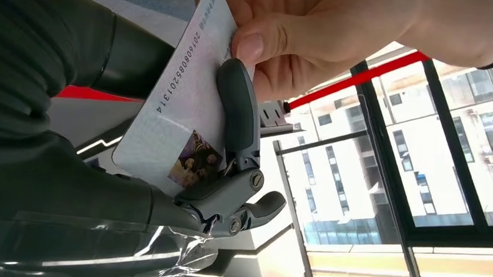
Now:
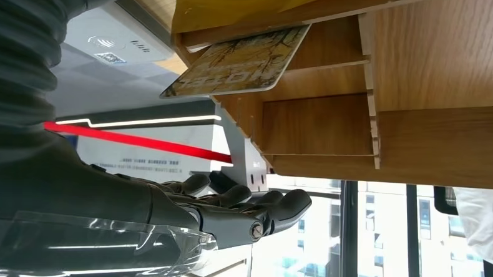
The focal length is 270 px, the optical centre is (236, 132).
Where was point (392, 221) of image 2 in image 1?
[430, 153]
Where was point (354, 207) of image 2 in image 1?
[388, 149]
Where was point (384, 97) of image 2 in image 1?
out of view
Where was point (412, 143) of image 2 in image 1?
out of view
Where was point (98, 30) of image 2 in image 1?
out of view
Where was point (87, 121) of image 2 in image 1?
[101, 141]
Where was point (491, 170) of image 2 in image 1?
out of view
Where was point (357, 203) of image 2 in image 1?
[390, 143]
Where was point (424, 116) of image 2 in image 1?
out of view
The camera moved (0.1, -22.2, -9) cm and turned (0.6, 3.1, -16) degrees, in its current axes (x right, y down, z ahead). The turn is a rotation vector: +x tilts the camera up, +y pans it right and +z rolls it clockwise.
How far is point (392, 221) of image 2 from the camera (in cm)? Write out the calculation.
Match in image 1: (430, 153)
Lens distortion: small
Without the rotation = (430, 153) rotated by (-0.6, -3.1, 16) degrees = (396, 204)
Shift in y = 204 - 221 = -17 px
Pixels from centre = 204 - 132 = 72 px
Depth = (focal length * move down - pixels from centre * move ahead) / shift = (270 * (-22.2) - 72 * (-9)) / (-17) = (-5994 - (-648)) / (-17) = -5346 / (-17) = 314.5 cm
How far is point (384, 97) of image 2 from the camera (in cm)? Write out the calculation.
Match in image 1: out of view, so can't triangulate
Depth by eye: about 20.9 cm
